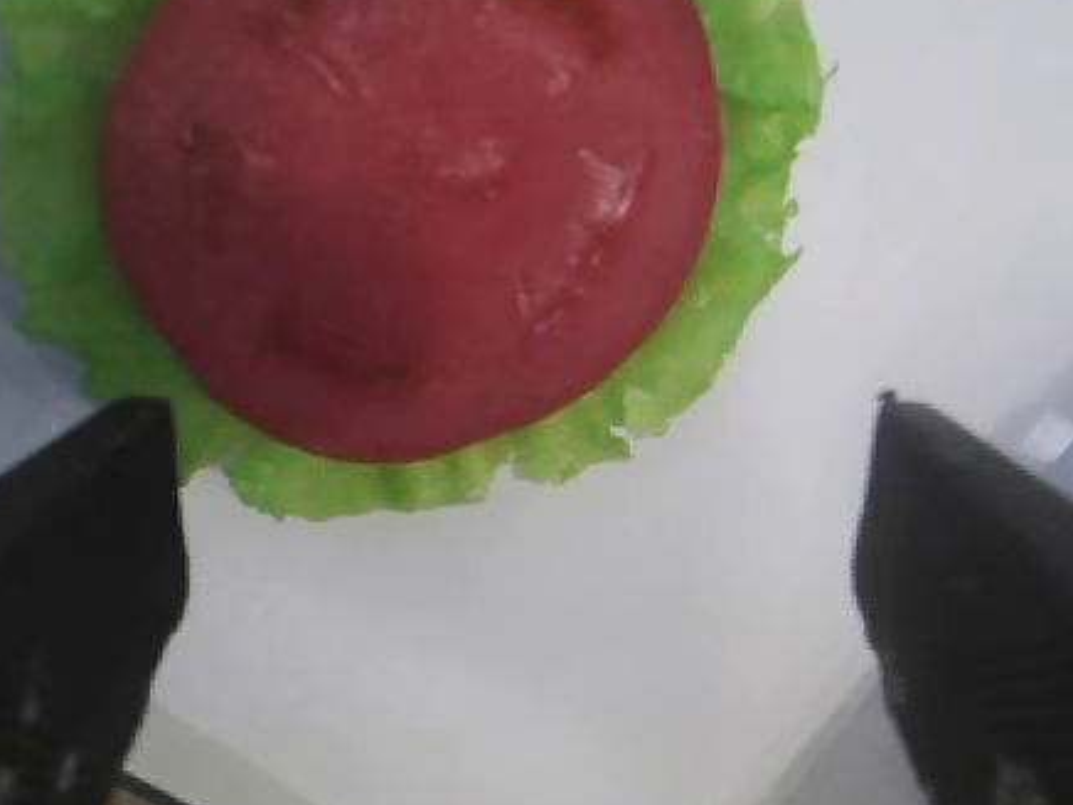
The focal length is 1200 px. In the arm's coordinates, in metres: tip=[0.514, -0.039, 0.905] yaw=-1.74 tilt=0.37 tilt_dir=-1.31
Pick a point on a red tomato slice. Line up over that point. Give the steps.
Red tomato slice: at (414, 146)
Going straight down, the gripper lands at: (422, 362)
Offset right in the picture ≈ 0.000 m
Offset up in the picture ≈ 0.029 m
Picture right, in the arm's axes = (cos(yaw), sin(yaw)) = (cos(-1.74), sin(-1.74)) = (-0.168, -0.986)
Picture up, in the arm's axes = (-sin(yaw), cos(yaw)) = (0.986, -0.168)
Move = offset right · picture right + offset up · picture up = 0.000 · (-0.168, -0.986) + 0.029 · (0.986, -0.168) = (0.029, -0.005) m
New position = tip + move = (0.514, -0.039) + (0.029, -0.005) = (0.543, -0.044) m
Distance to move = √(0.029² + (-0.005)²) = 0.029 m
Lined up before moving (within 0.02 m)? 0.029 ≥ 0.02, so no
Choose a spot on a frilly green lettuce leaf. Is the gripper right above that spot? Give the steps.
Frilly green lettuce leaf: at (57, 183)
Going straight down, the gripper lands at: (422, 362)
Offset right in the picture ≈ -0.043 m
Offset up in the picture ≈ 0.026 m
Picture right, in the arm's axes = (cos(yaw), sin(yaw)) = (cos(-1.74), sin(-1.74)) = (-0.168, -0.986)
Picture up, in the arm's axes = (-sin(yaw), cos(yaw)) = (0.986, -0.168)
Move = offset right · picture right + offset up · picture up = -0.043 · (-0.168, -0.986) + 0.026 · (0.986, -0.168) = (0.033, 0.038) m
New position = tip + move = (0.514, -0.039) + (0.033, 0.038) = (0.547, -0.001) m
Distance to move = √(0.033² + 0.038²) = 0.050 m
Lined up (within 0.02 m)? 0.050 ≥ 0.02, so no
